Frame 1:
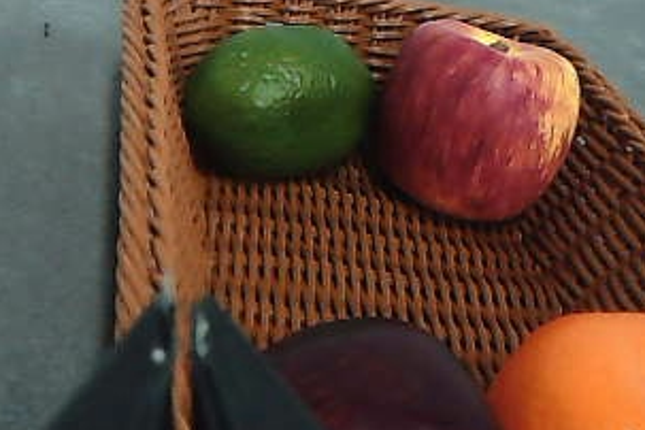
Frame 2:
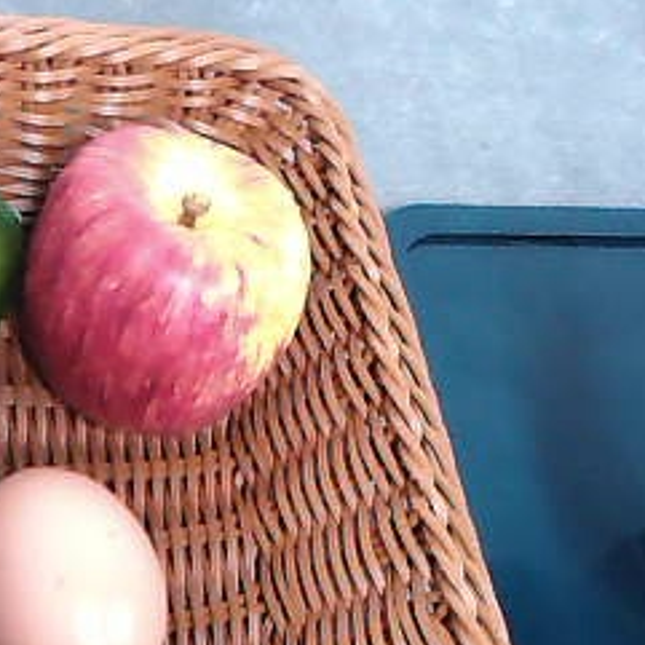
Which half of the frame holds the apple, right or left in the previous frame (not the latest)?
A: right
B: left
A: right
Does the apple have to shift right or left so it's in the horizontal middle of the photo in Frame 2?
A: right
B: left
A: right
